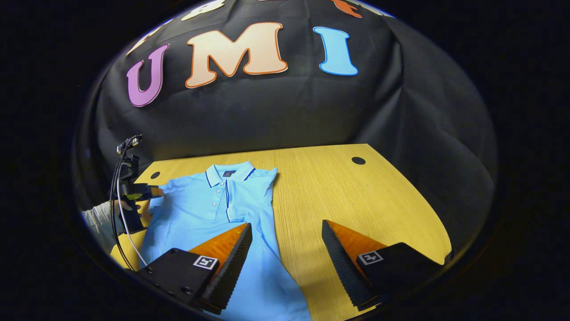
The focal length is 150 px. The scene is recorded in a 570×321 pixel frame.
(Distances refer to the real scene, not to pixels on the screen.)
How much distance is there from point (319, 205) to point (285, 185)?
11.8 cm

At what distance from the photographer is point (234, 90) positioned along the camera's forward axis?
395 millimetres

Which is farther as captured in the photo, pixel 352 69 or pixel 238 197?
pixel 352 69

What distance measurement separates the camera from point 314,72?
0.39 metres

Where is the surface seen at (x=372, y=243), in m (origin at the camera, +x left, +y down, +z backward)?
(-0.071, 0.073, -0.082)

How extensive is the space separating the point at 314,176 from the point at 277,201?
0.479 feet

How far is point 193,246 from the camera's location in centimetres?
21.4

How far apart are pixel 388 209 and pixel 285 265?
0.29 meters

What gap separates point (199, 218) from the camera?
0.28 meters

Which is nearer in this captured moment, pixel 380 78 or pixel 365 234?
pixel 365 234

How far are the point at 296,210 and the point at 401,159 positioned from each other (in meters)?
0.80

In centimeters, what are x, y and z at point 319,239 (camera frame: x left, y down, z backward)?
(-7.0, 17.3, -24.3)

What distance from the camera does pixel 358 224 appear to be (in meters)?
0.26

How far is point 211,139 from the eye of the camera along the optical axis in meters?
0.50

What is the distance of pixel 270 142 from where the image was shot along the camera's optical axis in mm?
549

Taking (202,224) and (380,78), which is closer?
(202,224)

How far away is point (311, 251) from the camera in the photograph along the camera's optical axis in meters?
0.22
